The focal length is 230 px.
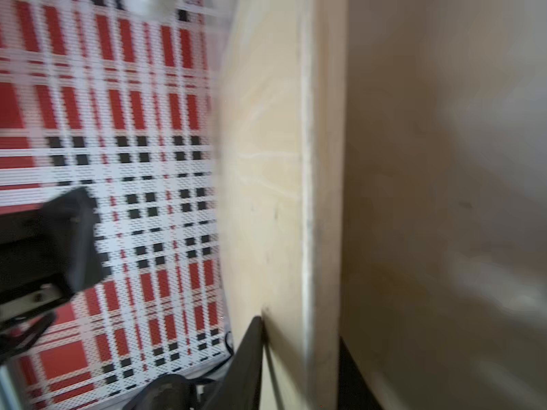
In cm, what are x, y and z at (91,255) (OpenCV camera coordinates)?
(-12.3, 3.2, 16.3)

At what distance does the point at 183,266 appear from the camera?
57.6 cm

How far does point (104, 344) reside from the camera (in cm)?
54.3

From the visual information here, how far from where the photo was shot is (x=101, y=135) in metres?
0.458

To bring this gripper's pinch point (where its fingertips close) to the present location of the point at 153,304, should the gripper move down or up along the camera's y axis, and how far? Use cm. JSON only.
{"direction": "down", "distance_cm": 17.3}

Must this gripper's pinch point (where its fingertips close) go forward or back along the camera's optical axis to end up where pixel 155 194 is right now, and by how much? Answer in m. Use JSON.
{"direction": "forward", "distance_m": 0.420}

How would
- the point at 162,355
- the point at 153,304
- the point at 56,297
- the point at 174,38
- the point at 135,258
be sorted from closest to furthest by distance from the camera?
1. the point at 56,297
2. the point at 174,38
3. the point at 135,258
4. the point at 153,304
5. the point at 162,355

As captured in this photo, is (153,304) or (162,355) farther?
(162,355)

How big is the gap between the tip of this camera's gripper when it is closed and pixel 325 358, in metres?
0.044

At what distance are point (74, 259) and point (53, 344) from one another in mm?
517

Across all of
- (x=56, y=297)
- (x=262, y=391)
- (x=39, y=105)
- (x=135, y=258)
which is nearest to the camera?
(x=262, y=391)

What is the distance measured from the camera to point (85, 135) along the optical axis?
1.473ft

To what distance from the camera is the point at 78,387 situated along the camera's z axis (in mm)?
541

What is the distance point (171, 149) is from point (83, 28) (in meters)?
0.228

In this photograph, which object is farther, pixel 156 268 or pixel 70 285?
pixel 156 268

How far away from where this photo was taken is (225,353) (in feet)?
2.229

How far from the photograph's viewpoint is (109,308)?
0.532 metres

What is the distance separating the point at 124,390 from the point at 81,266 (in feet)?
2.005

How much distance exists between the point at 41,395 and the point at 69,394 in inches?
1.80

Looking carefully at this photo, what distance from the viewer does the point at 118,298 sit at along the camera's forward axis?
534mm

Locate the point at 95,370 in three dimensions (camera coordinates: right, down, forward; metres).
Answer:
(-0.400, 0.349, 0.548)

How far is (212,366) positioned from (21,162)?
0.616 metres

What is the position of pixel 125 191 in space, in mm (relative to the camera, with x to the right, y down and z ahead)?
(-306, -27, 494)

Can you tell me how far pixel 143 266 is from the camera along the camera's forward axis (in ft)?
1.772

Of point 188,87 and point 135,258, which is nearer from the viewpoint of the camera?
point 188,87

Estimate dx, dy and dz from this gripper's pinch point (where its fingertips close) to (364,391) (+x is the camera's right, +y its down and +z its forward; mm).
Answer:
(19, -2, -34)

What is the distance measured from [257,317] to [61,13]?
578 millimetres
